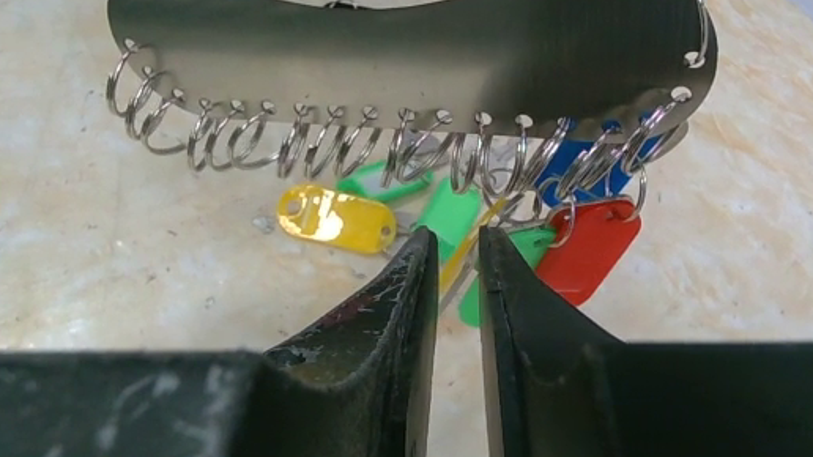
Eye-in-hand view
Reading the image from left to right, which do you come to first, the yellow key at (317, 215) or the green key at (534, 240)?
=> The yellow key
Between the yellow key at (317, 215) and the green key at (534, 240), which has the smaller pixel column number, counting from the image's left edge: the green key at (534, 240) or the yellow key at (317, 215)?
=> The yellow key
